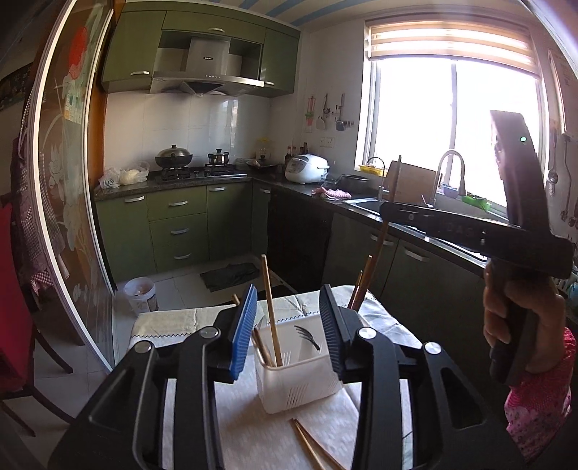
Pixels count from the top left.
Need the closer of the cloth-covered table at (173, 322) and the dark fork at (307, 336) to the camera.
dark fork
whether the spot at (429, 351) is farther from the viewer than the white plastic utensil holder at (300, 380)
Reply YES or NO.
NO
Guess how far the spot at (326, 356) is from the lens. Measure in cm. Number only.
21.3
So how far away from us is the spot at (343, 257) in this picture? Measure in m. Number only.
1.170
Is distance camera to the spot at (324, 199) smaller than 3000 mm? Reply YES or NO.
YES
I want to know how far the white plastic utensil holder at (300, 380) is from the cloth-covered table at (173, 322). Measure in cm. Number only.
32.6
